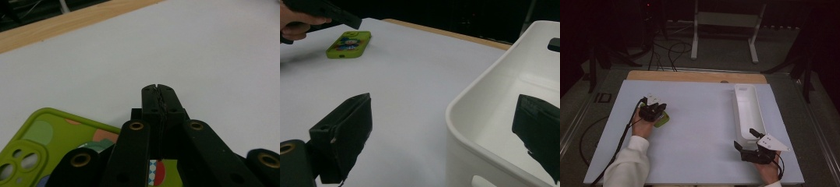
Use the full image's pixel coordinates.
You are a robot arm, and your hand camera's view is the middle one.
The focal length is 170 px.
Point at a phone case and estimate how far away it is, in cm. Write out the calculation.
Position in the image: (349, 44)
Opposite edges: (331, 45), (366, 45)
Span in pixels = 366 − 331 = 35 px
Physical span ≈ 8.5 cm
Depth = focal length × physical span / span in pixels = 170 × 8.5 / 35 = 41.3 cm
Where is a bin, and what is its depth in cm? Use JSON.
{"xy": [540, 78], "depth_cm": 28.6}
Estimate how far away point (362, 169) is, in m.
0.170
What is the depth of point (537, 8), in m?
1.481
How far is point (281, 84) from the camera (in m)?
0.290
